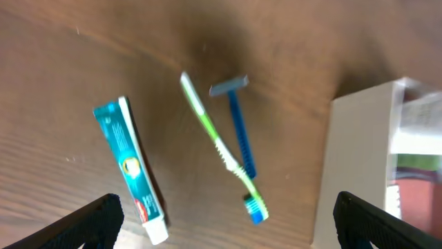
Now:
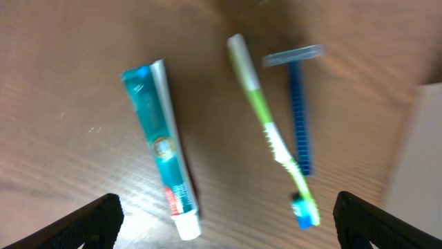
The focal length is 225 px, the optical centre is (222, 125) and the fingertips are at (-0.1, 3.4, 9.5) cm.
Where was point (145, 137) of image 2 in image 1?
[115, 161]
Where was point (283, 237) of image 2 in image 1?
[242, 235]
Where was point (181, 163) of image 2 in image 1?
[147, 178]
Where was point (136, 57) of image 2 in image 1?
[105, 97]
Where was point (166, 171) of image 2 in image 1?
[135, 185]
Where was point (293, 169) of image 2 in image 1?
[242, 174]
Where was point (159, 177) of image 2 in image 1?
[129, 192]
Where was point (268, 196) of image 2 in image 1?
[224, 199]
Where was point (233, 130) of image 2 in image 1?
[190, 148]
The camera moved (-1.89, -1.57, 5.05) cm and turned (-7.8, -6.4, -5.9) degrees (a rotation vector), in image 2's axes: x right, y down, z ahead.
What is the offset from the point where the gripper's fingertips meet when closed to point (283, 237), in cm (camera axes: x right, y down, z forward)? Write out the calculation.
In image 1: (242, 235)
Lens distortion: small
Corrected for the turn = (242, 235) rotated by (7.8, 6.4, 5.9) degrees = (256, 203)
Parallax in y = 203 - 237 = -34 px
Pixels from centre = 203 - 125 = 78 px
Depth = (focal length * move down - pixels from centre * move ahead) / parallax = (225 * (-1.57) - 78 * 5.05) / (-34) = (-353.25 - 393.9) / (-34) = -747.15 / (-34) = 22.0 cm
Right of the camera ~ 6.0 cm
Down from the camera ~ 11.1 cm
From the fingertips = (right, down, depth) - fingertips = (6.0, 11.1, 22.0) - (-0.1, 3.4, 9.5) = (6.1, 7.7, 12.5) cm
Between the fingers? no
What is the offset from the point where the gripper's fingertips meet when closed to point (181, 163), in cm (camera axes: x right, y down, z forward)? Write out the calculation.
In image 1: (147, 178)
Lens distortion: small
Corrected for the turn = (147, 178) rotated by (7.8, 6.4, 5.9) degrees = (172, 139)
Parallax in y = 139 - 163 = -24 px
Pixels from centre = 139 - 125 = 14 px
Depth = (focal length * move down - pixels from centre * move ahead) / parallax = (225 * (-1.57) - 14 * 5.05) / (-24) = (-353.25 - 70.7) / (-24) = -423.95 / (-24) = 17.7 cm
Right of the camera = (x - centre x) * depth / focal length = (181 - 222) * 17.7 / 225 = -3.2 cm
Down from the camera = (y - centre y) * depth / focal length = (163 - 125) * 17.7 / 225 = 3.0 cm
From the fingertips = (right, down, depth) - fingertips = (-3.2, 3.0, 17.7) - (-0.1, 3.4, 9.5) = (-3.1, -0.4, 8.2) cm
Between the fingers? no
